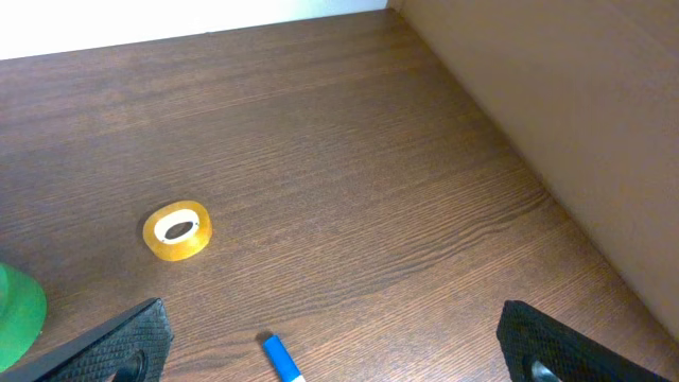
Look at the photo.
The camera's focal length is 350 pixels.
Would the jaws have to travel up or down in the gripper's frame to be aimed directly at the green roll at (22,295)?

down

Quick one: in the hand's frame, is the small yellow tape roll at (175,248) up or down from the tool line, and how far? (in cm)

down: 10.7 cm

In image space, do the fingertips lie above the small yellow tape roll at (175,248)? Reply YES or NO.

NO

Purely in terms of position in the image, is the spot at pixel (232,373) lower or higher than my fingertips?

lower

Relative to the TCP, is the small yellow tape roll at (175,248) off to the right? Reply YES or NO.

NO

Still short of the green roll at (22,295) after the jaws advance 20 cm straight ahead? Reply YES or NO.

NO

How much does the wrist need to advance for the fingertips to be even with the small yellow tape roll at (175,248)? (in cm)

18.8 cm

